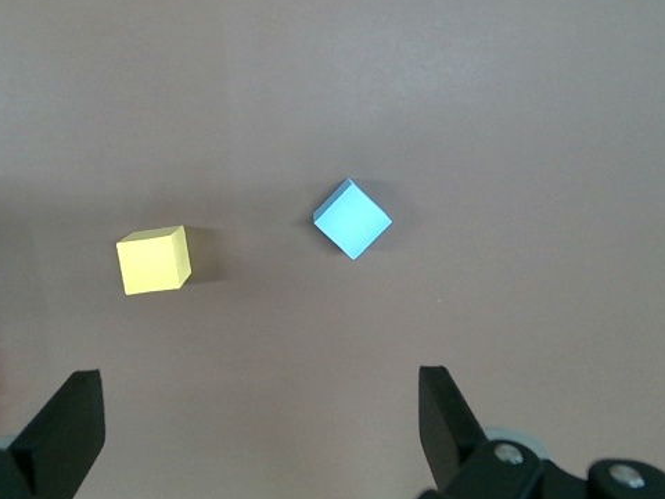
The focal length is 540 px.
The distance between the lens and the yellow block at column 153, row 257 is 587 mm.
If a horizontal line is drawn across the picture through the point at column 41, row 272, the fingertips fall below it.
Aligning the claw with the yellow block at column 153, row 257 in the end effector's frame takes 143 mm to the left and 71 mm down.
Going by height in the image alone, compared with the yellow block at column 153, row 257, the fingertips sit lower.
